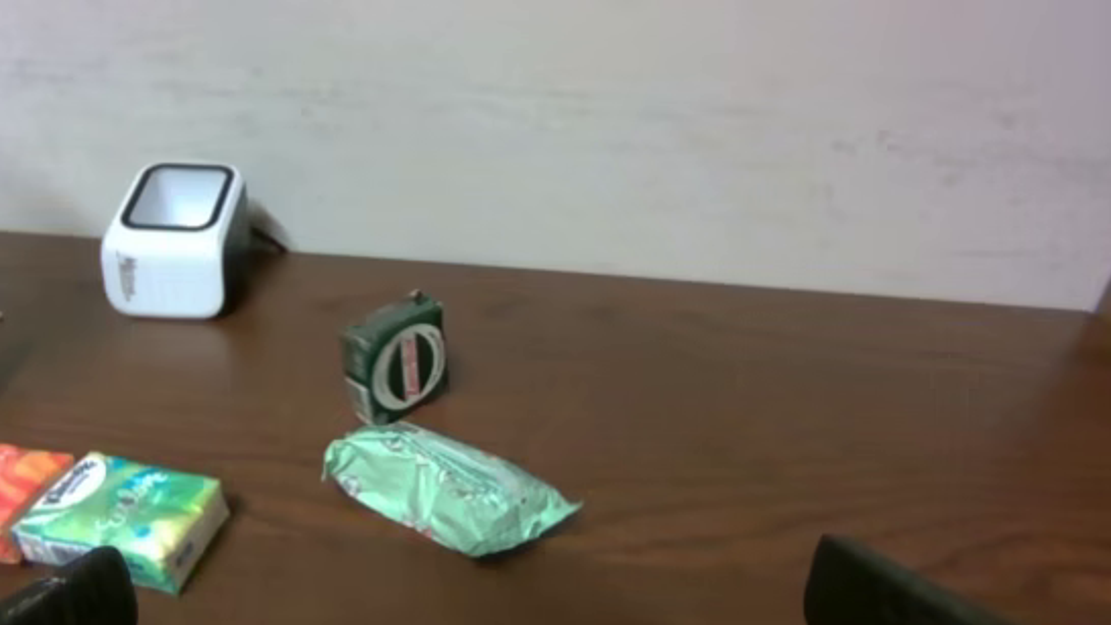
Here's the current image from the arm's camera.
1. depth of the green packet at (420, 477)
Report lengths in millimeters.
313
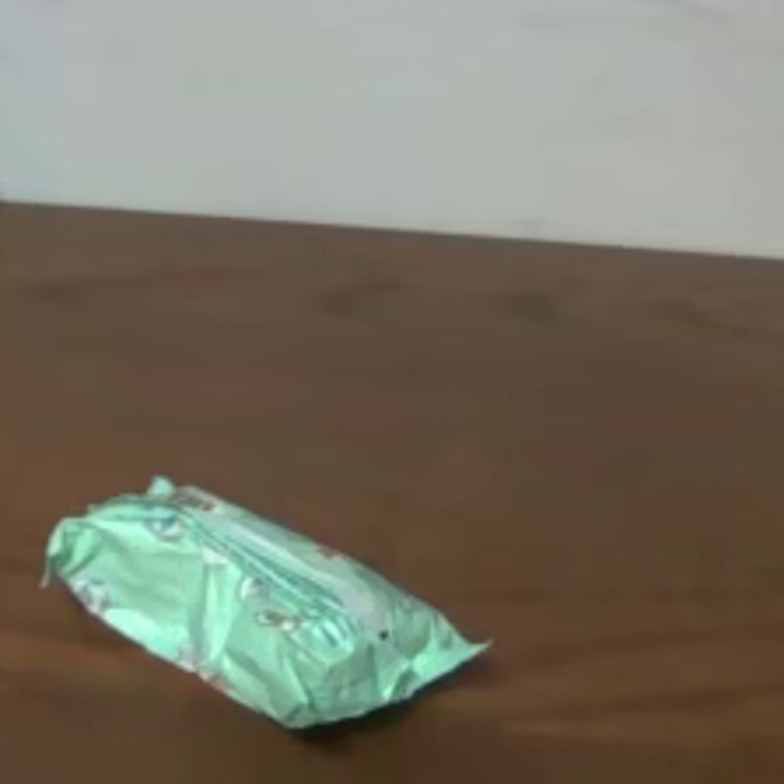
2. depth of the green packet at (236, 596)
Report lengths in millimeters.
309
